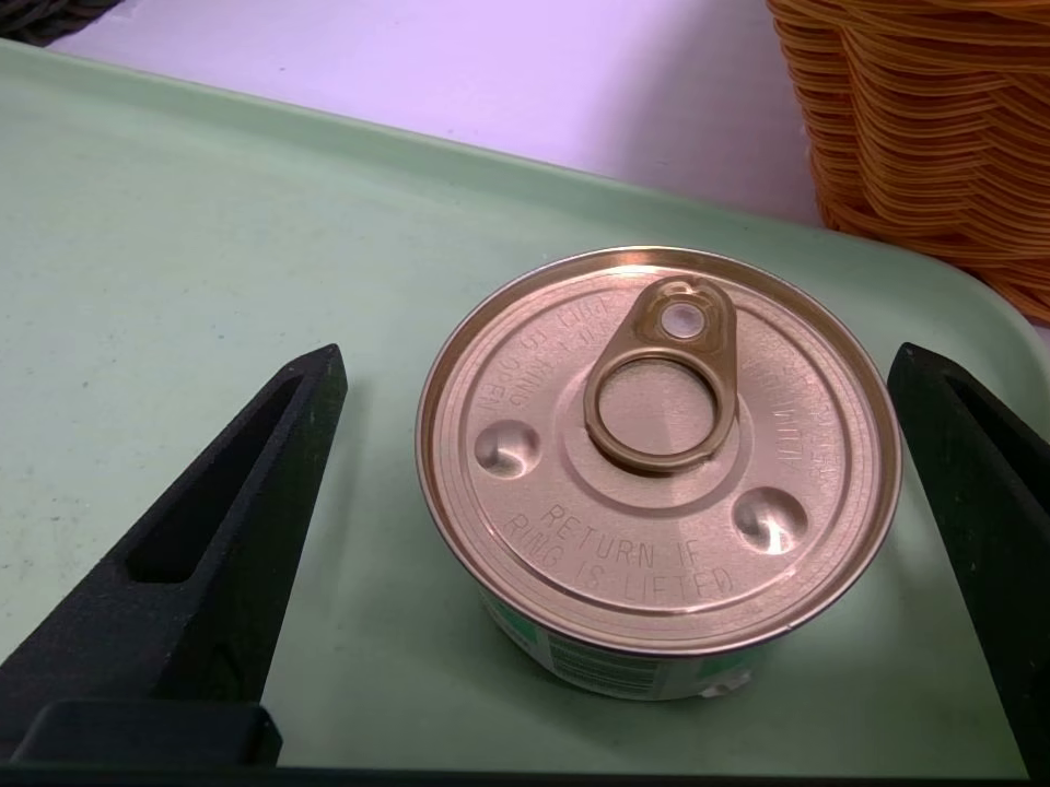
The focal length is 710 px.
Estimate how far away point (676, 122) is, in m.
0.23
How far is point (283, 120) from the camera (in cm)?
19.7
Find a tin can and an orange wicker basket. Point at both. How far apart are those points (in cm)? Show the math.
Tin can: at (662, 446), depth ≈ 9.1 cm
Orange wicker basket: at (1026, 124), depth ≈ 11.8 cm
Gap across the image ≈ 8.3 cm
Depth gap = 11.8 − 9.1 = 2.7 cm
Distance = √(gap across the image² + depth gap²) = √(8.3² + 2.7²) = 8.7 cm
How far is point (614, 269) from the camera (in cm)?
11.0
